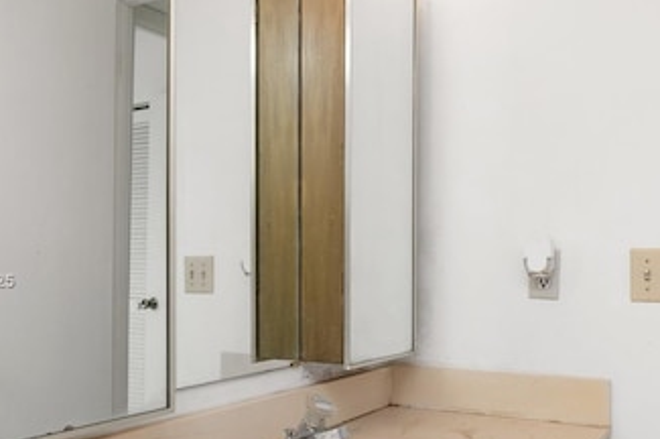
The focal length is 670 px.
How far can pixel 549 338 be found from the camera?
1.57 m

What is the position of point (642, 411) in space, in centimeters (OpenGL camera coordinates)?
(72, -44, -144)

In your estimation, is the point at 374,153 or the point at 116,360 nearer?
the point at 116,360

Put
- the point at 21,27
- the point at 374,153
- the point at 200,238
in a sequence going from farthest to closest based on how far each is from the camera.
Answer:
the point at 374,153
the point at 200,238
the point at 21,27

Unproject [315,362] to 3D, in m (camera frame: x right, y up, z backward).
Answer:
(-0.03, -0.32, -1.47)

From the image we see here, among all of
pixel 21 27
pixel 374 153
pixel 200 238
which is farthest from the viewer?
pixel 374 153

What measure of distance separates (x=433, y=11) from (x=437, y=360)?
92cm

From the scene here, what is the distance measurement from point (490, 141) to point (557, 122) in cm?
17

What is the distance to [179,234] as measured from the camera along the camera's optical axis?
124 cm

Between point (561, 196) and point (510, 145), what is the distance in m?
0.18

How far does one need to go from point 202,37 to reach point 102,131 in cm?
35

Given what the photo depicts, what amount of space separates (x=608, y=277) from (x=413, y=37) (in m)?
0.77

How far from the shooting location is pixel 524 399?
1567 mm

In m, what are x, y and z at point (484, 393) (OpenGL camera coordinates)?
(0.39, -0.44, -1.63)

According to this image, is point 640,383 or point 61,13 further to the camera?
point 640,383

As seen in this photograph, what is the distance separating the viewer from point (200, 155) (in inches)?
51.5

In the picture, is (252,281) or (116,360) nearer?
(116,360)

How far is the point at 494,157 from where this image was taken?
1.68 meters

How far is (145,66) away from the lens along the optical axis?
1105 mm

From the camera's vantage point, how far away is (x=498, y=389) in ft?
5.27

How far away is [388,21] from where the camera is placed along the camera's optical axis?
64.6 inches

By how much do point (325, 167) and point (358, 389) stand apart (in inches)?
21.7

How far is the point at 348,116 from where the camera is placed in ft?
4.92
